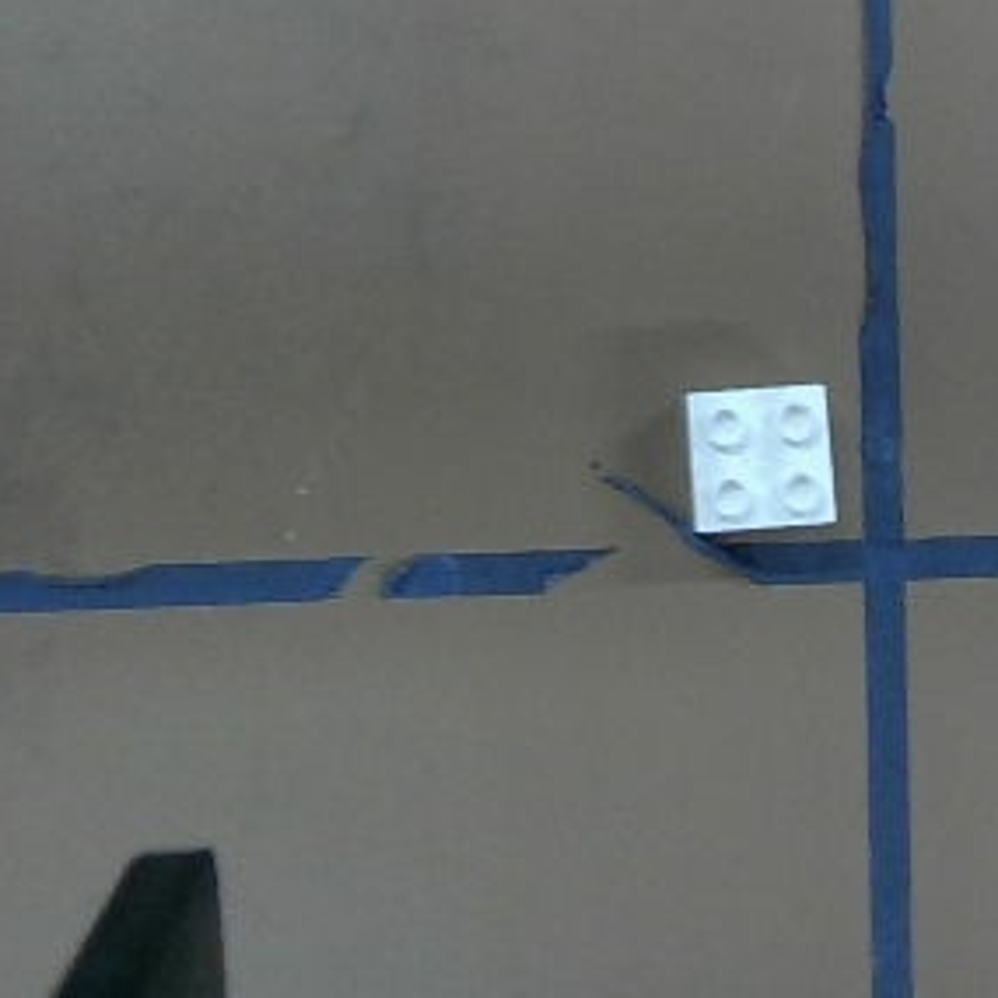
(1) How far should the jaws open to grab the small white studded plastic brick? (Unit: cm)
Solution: 3.1
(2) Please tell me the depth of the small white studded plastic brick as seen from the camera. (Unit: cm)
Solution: 36.5
